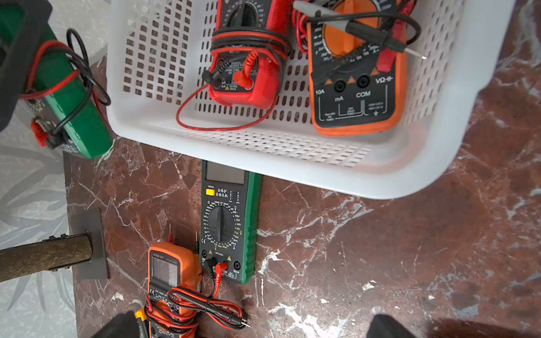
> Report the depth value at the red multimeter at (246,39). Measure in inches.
9.5in
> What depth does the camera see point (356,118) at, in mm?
221mm
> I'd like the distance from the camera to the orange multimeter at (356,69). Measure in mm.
218mm
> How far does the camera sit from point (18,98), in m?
0.136m
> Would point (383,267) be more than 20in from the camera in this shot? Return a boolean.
false
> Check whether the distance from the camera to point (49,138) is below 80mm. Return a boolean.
false
